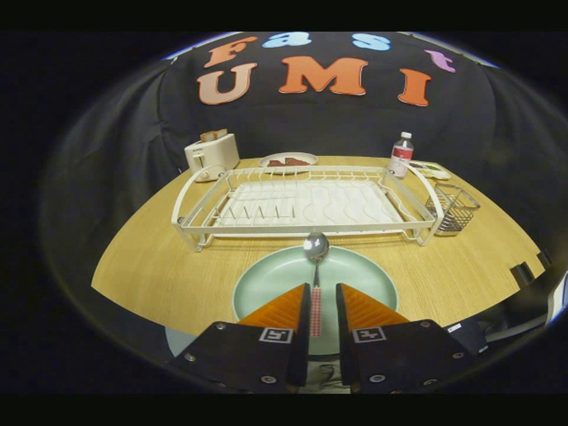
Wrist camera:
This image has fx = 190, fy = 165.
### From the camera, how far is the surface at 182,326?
The surface at 182,326 sits about 19.1 centimeters away.

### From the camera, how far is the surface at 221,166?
The surface at 221,166 sits about 58.9 centimeters away.

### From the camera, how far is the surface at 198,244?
The surface at 198,244 sits about 32.4 centimeters away.

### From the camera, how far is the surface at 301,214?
The surface at 301,214 sits about 40.7 centimeters away.

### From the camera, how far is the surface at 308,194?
The surface at 308,194 sits about 47.5 centimeters away.

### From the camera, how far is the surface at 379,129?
The surface at 379,129 sits about 69.0 centimeters away.

